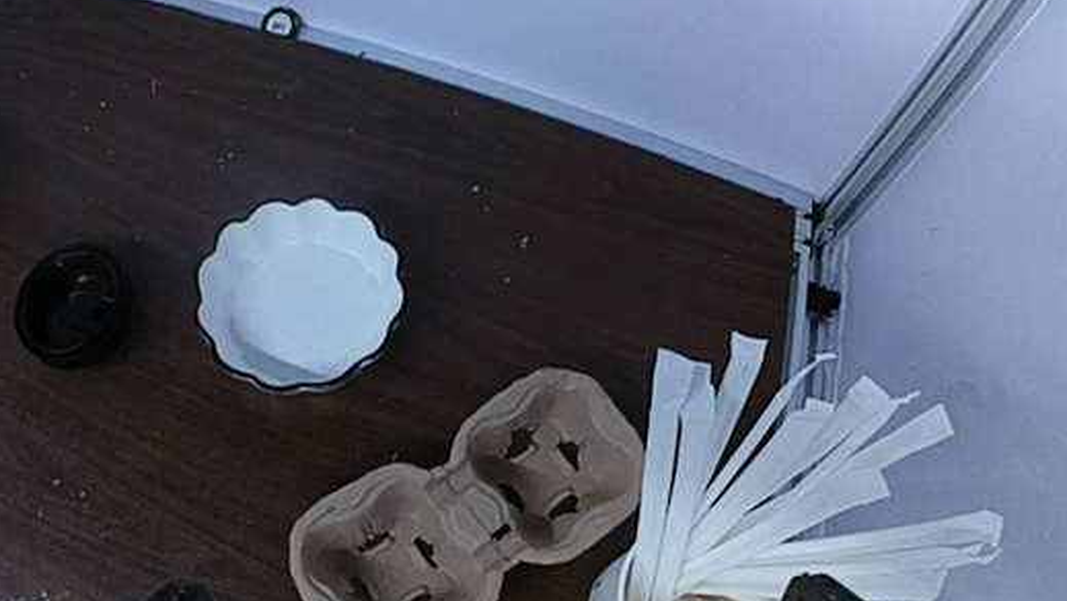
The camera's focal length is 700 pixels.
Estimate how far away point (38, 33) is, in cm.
58.1
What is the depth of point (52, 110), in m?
0.54
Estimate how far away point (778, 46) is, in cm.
49.8
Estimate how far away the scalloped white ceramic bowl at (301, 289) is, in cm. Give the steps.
Physical span ≈ 13.2 cm
Opposite edges: (202, 296), (403, 296)
Span in the image = 403 - 202 = 201 px
Distance = focal length * physical span / span in the image = 700 * 13.2 / 201 = 46.0 cm
